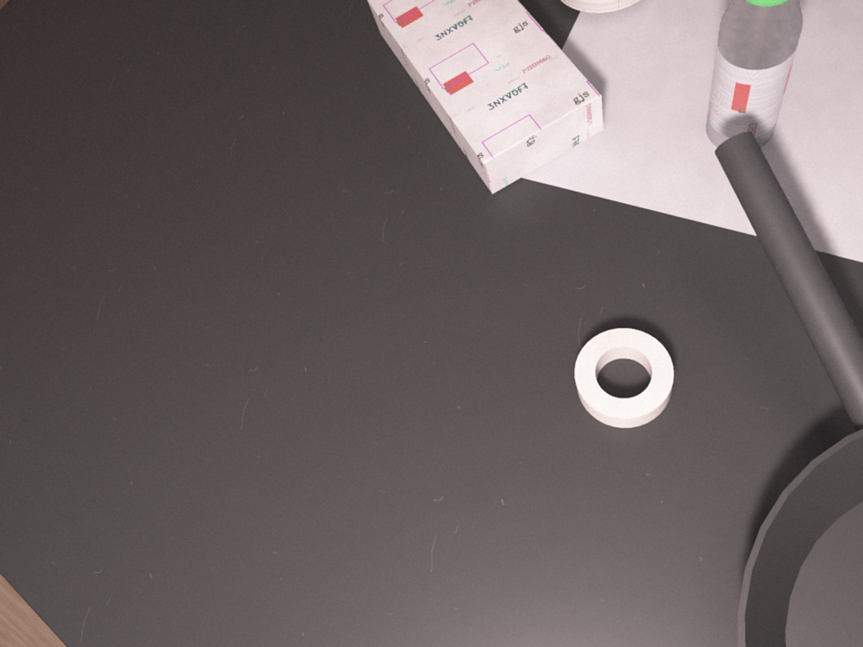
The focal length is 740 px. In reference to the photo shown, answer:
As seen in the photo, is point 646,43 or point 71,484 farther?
point 646,43

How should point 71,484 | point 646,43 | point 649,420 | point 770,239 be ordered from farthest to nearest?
1. point 646,43
2. point 71,484
3. point 649,420
4. point 770,239

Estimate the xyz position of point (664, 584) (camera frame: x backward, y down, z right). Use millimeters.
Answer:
(-395, 139, 124)

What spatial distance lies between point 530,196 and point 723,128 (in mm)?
129

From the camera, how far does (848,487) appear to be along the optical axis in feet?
1.23

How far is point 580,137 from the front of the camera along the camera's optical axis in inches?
20.26

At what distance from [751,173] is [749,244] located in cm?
7.1

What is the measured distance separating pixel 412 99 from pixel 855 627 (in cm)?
44.4

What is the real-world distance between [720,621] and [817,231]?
23.8 centimetres

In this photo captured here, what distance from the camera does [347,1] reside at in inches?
25.05

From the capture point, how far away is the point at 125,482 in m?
0.50

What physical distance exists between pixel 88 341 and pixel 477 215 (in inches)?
11.97

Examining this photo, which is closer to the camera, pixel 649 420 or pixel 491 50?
pixel 649 420

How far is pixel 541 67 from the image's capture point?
1.667 ft

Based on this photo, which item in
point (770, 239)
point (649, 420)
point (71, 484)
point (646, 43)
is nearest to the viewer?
point (770, 239)

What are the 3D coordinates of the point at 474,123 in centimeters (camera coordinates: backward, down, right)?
(-50.3, -13.6, 2.9)

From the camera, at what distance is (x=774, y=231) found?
1.291ft

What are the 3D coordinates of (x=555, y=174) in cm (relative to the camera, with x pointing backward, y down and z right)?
(-51.5, -10.4, 8.6)

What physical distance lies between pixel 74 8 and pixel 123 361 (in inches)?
15.83

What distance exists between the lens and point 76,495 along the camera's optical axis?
50.4cm

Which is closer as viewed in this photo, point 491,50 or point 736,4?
point 736,4

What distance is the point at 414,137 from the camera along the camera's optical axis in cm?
55.9

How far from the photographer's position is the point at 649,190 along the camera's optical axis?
49.2 centimetres
